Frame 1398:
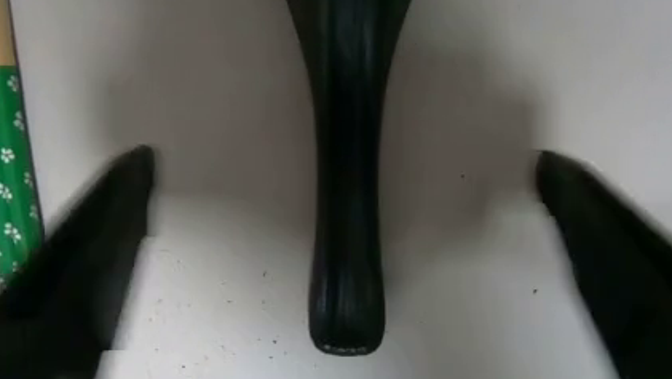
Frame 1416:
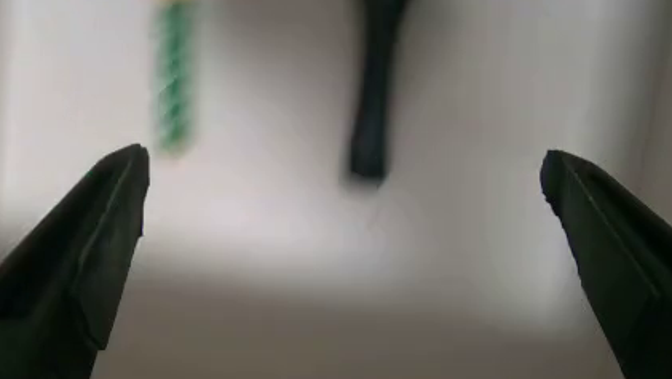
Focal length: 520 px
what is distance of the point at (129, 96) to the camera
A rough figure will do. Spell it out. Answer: twenty-six centimetres
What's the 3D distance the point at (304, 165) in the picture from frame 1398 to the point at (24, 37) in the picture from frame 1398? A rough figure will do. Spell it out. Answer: nine centimetres
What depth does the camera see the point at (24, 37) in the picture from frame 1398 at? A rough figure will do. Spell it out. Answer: fifteen centimetres
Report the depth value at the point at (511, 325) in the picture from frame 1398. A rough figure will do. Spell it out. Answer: seventeen centimetres
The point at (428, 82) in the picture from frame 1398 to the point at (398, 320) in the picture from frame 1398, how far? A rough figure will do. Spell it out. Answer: seven centimetres
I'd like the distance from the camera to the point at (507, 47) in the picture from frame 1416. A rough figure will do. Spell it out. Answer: twenty-five centimetres
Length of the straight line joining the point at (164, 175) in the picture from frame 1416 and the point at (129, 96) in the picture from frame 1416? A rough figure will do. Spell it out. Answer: four centimetres
